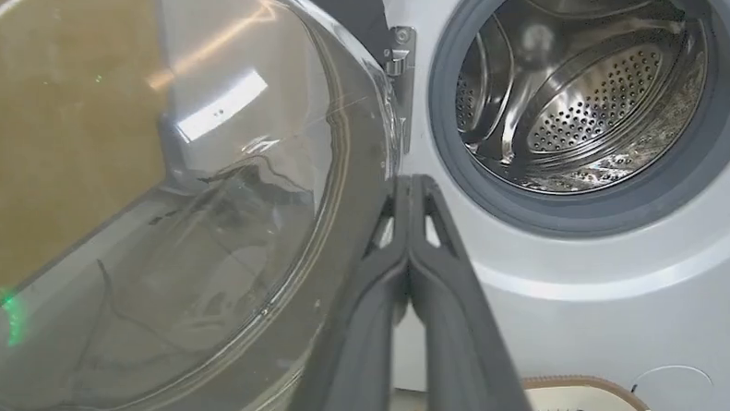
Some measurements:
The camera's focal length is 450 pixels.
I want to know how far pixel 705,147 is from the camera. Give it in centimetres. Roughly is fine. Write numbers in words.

forty-four centimetres

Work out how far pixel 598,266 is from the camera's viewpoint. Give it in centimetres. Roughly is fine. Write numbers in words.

fifty-three centimetres

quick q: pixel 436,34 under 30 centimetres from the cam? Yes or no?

no

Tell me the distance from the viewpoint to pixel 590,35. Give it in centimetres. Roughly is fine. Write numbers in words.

seventy-three centimetres

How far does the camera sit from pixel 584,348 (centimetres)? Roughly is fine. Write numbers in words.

fifty-eight centimetres

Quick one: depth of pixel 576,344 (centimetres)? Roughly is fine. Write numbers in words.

fifty-eight centimetres

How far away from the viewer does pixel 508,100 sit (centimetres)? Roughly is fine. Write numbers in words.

eighty-two centimetres

